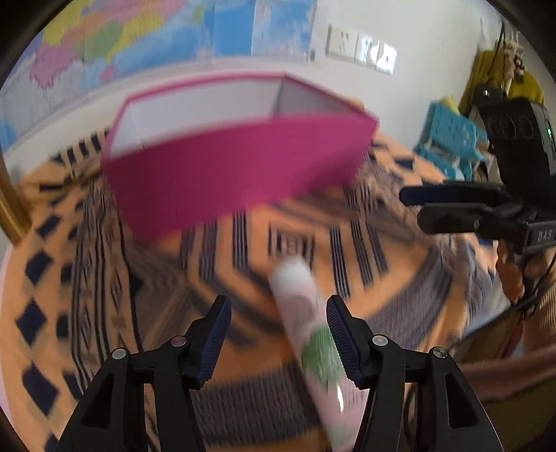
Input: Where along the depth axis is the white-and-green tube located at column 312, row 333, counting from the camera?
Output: 0.126 m
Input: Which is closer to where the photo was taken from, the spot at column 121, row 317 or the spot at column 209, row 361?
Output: the spot at column 209, row 361
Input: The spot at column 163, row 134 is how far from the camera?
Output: 0.299 m
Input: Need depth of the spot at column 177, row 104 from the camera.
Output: 0.271 m
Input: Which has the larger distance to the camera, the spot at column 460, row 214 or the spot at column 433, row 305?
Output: the spot at column 433, row 305
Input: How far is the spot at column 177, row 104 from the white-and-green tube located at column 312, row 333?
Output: 0.374 m
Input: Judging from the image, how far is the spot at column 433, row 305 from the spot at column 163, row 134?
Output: 0.461 m
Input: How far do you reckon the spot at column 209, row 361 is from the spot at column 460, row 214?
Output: 0.191 m
